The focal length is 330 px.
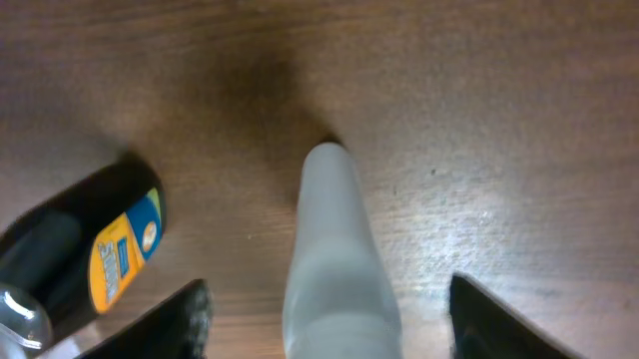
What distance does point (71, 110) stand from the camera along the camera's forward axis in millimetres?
155

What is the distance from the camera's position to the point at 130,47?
14.4 cm

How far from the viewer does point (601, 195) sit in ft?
0.57

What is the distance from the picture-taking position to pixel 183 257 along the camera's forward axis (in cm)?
18.8

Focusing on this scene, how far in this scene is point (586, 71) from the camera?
0.15 m

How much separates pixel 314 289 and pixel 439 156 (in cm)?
11.8

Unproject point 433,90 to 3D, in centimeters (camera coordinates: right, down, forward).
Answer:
(5.5, -4.2, 15.2)

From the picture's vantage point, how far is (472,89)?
152 millimetres

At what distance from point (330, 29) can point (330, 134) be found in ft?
0.15

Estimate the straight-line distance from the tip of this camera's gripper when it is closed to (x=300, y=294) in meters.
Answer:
0.02

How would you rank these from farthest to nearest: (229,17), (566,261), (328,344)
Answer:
(566,261) → (229,17) → (328,344)

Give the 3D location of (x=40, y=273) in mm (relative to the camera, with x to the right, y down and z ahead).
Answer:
(-87, 30, 101)

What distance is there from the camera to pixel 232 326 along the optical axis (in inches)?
8.21

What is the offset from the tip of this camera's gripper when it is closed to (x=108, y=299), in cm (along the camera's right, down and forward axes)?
(-8.2, 1.3, 3.2)

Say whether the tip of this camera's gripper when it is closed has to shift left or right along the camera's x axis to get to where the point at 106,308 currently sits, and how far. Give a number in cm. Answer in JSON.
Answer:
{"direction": "left", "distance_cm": 8.3}

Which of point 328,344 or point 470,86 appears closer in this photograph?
point 328,344

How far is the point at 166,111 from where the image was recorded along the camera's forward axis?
155mm

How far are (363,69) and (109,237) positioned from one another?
0.13m

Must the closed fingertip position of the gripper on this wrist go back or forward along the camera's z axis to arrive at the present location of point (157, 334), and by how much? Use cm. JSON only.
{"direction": "back", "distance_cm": 2.8}

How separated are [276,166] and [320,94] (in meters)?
0.04

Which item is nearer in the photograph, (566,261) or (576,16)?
(576,16)

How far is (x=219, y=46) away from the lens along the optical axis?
0.14 meters

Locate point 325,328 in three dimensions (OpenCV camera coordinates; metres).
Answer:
(0.002, 0.030, 0.064)

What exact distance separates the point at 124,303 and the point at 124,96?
0.13 meters

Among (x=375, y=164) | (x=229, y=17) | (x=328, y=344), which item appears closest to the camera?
(x=328, y=344)

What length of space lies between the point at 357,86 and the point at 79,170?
0.487 feet

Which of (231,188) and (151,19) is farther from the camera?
(231,188)
